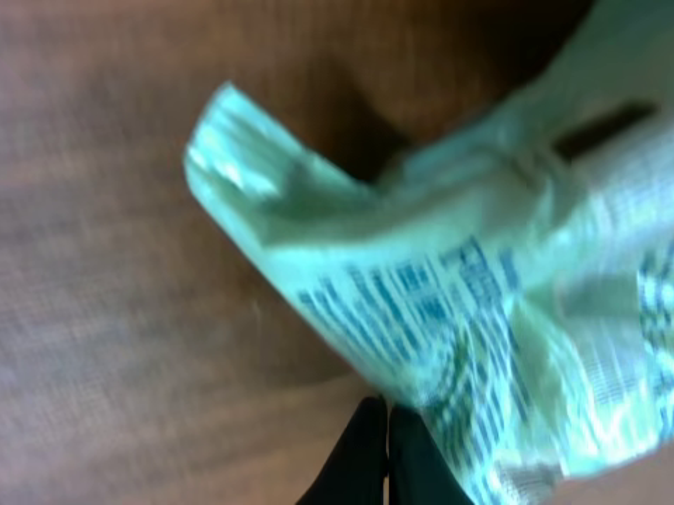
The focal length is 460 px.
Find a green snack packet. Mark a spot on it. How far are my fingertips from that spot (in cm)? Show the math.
Where the fingertips would meet: pixel (386, 418), depth: about 9.5 cm
Green snack packet: pixel (514, 278), depth: about 7.4 cm
Forward = object depth - fingertip depth = 7.4 - 9.5 = -2.1 cm
Right of the fingertips: about 2.1 cm
Down from the fingertips: about -3.0 cm
Straight-line distance = sqrt(forward^2 + right^2 + down^2) = sqrt((-2.1)^2 + 2.1^2 + (-3.0)^2) = 4.2 cm
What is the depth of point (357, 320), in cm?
7.5
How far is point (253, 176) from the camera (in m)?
0.07
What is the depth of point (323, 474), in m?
0.06
